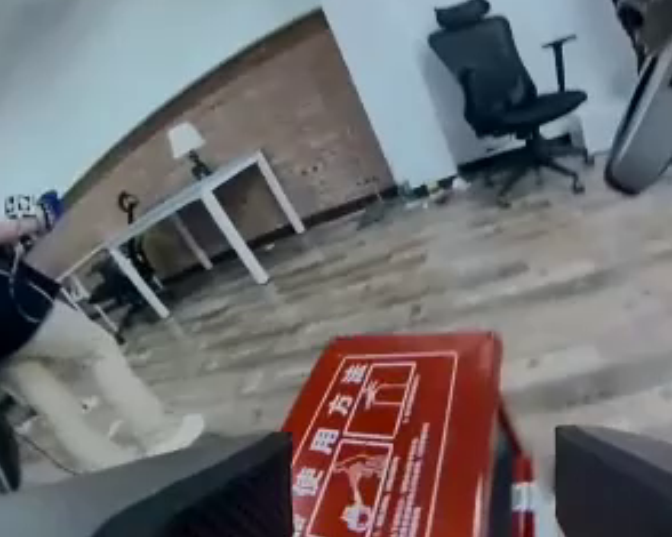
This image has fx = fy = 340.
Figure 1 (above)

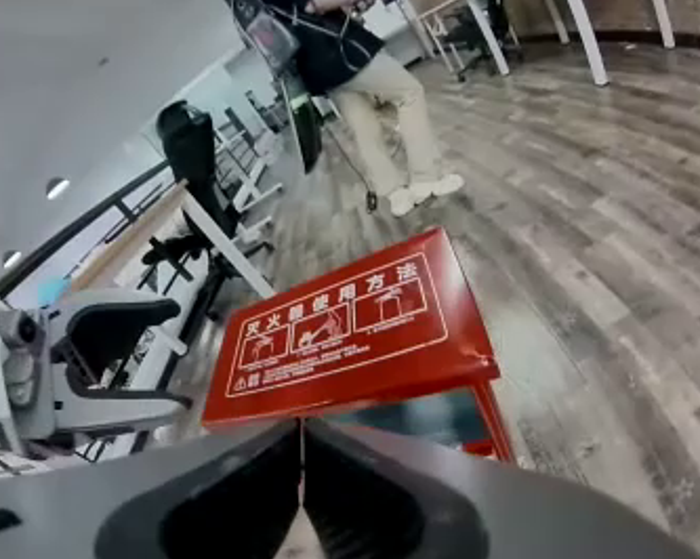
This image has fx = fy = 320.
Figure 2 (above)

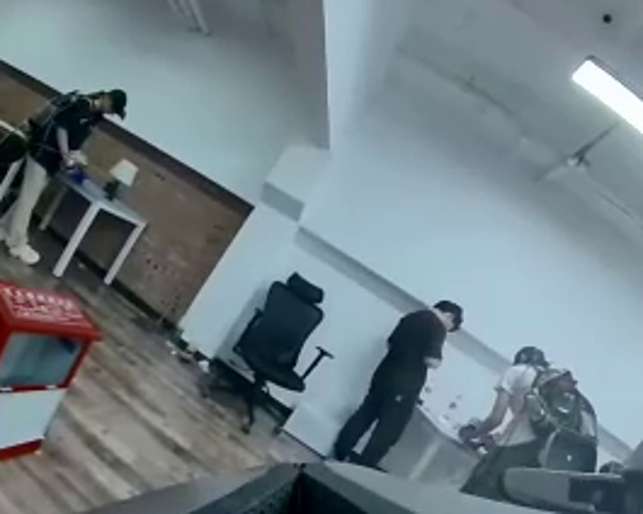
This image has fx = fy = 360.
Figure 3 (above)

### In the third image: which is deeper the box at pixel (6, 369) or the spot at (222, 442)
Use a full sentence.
Between the box at pixel (6, 369) and the spot at (222, 442), the one lying at greater depth is the spot at (222, 442).

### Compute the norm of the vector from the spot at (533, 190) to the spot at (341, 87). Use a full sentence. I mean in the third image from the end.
The spot at (533, 190) and the spot at (341, 87) sit about 4.8 ft from each other.

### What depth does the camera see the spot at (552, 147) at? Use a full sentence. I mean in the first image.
The z-distance from the camera to the spot at (552, 147) is 6.3 ft.

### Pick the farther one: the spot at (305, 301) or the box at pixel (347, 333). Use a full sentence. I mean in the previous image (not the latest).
Seen from the camera, of the spot at (305, 301) and the box at pixel (347, 333) the further one is the spot at (305, 301).

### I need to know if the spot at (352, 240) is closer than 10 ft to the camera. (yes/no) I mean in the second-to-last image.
Yes

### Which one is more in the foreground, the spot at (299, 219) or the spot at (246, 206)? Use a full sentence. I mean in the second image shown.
Comparing how far the spot at (299, 219) and the spot at (246, 206) are from the camera, the nearer is the spot at (299, 219).

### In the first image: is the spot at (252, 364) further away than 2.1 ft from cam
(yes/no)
Yes

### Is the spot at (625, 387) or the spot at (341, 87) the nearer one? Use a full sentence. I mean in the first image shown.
Of the spot at (625, 387) and the spot at (341, 87), the one in front from the camera's view is the spot at (625, 387).

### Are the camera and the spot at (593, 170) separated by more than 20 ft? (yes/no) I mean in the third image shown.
No

